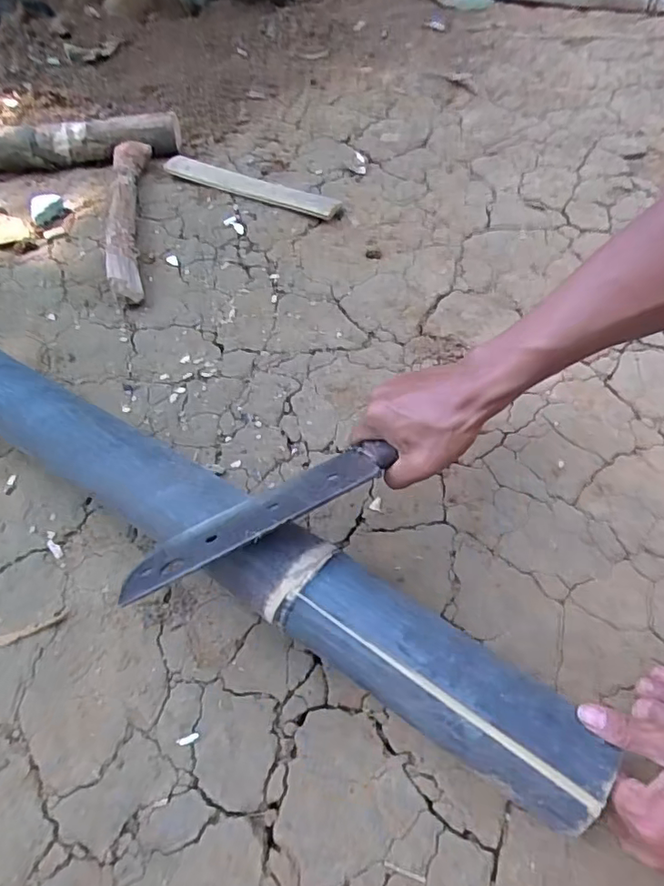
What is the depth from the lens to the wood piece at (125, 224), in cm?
82.8
